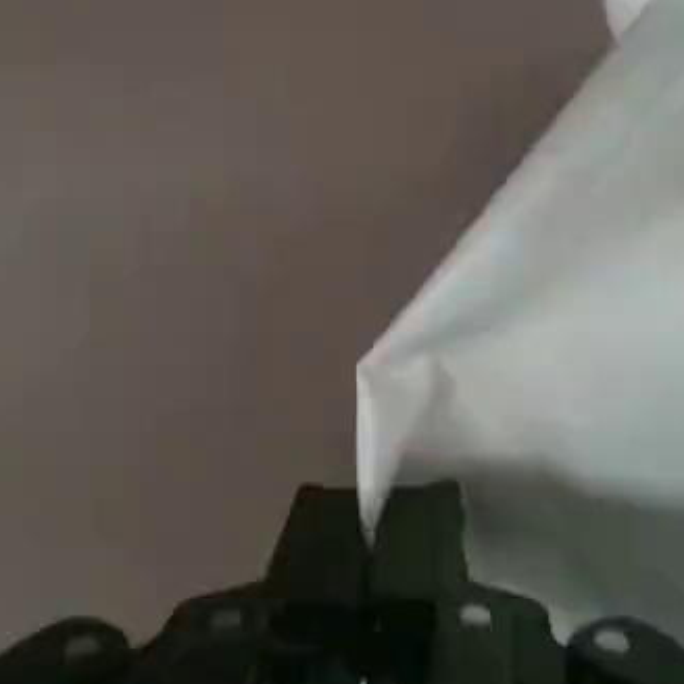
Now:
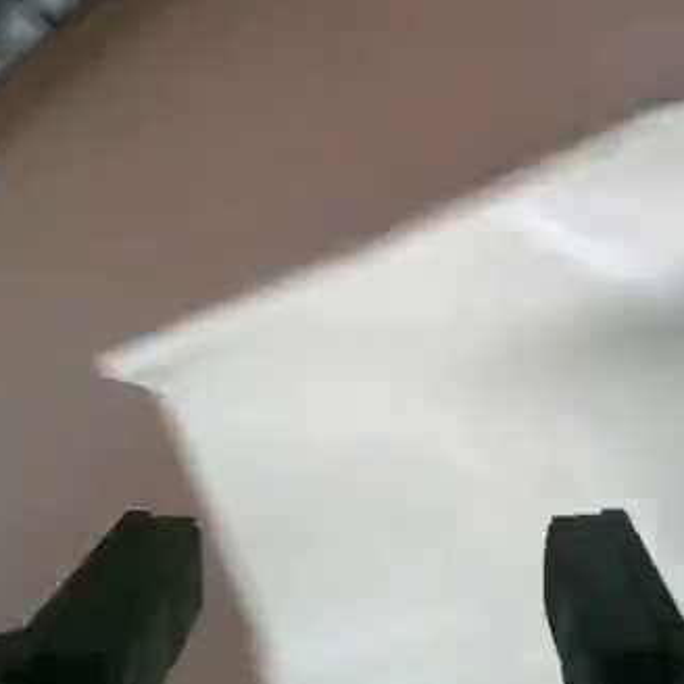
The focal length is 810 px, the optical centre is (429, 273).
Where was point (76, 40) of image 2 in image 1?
out of view
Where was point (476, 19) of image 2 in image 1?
out of view
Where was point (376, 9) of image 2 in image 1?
out of view
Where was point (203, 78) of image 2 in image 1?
out of view
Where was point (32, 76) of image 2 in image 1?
out of view
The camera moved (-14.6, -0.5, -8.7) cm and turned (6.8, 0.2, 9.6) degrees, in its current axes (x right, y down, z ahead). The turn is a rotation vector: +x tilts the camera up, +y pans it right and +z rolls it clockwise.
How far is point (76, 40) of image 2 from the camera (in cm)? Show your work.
In image 1: out of view, so can't triangulate
Depth ≈ 41.3 cm
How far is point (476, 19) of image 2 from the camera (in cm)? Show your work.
In image 1: out of view, so can't triangulate
Depth ≈ 30.4 cm
